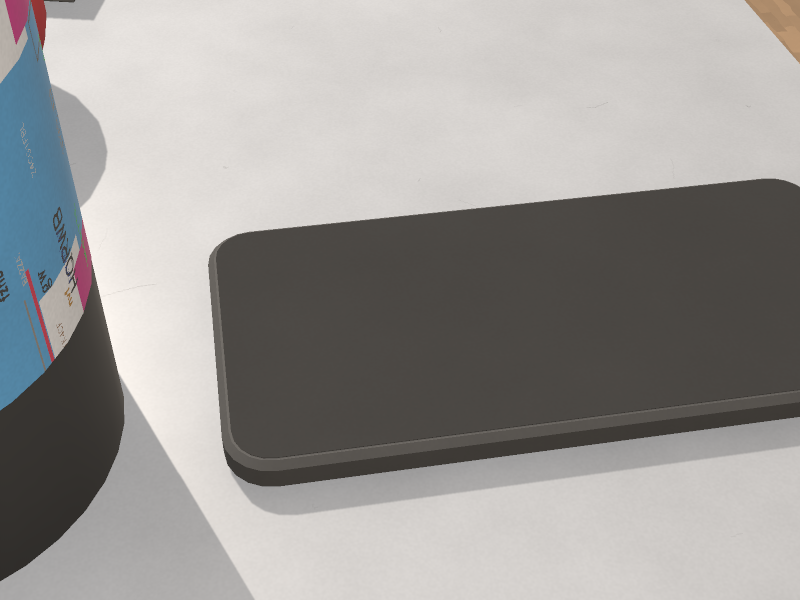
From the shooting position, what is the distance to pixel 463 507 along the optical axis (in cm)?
22.5

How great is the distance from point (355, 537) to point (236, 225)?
0.327ft

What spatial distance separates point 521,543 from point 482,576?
11 mm

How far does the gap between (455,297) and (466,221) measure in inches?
1.08

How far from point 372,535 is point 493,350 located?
0.050 meters

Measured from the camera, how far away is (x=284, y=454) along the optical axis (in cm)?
22.3

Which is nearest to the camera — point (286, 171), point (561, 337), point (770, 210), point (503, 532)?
point (503, 532)

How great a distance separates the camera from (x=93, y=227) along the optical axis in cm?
28.6

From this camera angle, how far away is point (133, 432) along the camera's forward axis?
9.36 inches

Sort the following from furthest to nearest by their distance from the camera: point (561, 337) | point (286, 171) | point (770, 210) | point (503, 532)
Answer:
point (286, 171)
point (770, 210)
point (561, 337)
point (503, 532)

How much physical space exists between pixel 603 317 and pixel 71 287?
116mm

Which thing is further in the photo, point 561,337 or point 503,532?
point 561,337

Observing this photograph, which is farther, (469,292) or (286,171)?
(286,171)

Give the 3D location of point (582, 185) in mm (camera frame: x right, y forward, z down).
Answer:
(48, 301, -30)

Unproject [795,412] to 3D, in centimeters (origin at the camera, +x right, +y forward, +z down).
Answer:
(8.4, 23.9, 2.4)

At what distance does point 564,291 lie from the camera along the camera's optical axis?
0.258 meters

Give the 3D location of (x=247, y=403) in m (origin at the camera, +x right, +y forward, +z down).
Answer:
(-0.031, 0.233, 0.021)

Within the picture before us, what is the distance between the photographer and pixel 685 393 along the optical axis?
23.6 centimetres

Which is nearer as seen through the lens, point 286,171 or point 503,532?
point 503,532

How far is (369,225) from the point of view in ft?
0.902

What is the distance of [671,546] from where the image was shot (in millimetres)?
218

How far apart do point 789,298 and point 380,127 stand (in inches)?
4.82

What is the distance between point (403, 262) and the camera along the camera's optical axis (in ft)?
0.870
